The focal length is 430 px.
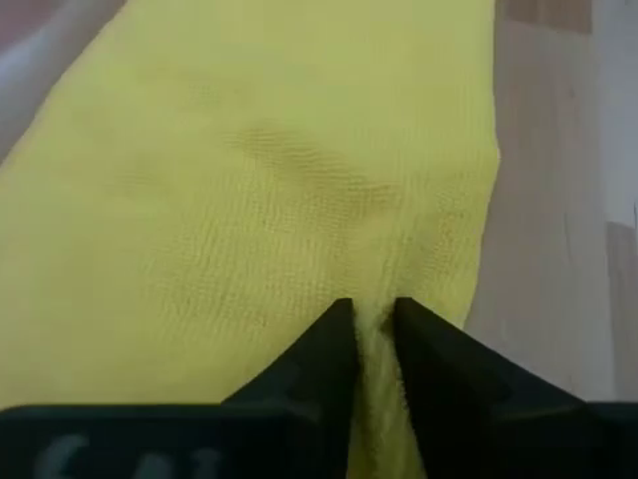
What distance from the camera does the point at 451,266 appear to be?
10.7 cm

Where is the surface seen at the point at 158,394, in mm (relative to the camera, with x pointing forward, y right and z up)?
(99, -37, -36)

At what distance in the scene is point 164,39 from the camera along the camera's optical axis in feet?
0.465

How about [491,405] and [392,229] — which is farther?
[392,229]

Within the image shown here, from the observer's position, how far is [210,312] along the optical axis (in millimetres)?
107

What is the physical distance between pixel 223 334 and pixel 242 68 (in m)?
0.084

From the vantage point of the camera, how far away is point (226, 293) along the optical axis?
0.359 ft

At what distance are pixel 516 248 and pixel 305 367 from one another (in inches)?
2.68

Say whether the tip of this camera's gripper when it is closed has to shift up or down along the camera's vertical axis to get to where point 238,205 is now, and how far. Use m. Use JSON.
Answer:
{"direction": "up", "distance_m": 0.029}

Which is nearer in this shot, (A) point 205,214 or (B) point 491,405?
(B) point 491,405

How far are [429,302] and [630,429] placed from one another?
0.070 m

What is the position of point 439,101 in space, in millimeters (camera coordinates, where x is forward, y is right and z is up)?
(131, 37, 42)

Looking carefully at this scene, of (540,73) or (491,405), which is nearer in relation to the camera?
(491,405)

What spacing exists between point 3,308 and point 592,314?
141 millimetres

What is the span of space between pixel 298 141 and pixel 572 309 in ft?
0.273

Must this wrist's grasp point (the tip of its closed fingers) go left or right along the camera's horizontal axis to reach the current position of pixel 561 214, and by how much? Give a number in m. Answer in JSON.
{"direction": "right", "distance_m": 0.051}

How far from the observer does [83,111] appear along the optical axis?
0.129 metres

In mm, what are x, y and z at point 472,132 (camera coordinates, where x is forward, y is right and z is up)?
(125, 45, 31)

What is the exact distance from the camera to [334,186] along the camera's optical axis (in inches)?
4.70

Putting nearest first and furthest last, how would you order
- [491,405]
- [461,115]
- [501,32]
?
1. [491,405]
2. [461,115]
3. [501,32]

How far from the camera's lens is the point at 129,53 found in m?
0.138

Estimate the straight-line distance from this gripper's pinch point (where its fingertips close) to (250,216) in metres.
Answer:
0.042

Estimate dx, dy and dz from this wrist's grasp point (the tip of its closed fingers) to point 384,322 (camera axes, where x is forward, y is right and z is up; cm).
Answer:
(-0.7, 0.2, 0.0)

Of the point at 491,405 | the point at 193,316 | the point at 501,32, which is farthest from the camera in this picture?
the point at 501,32

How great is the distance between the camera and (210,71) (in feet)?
0.448

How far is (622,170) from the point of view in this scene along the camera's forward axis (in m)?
0.119

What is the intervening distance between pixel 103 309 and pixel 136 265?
0.043 ft
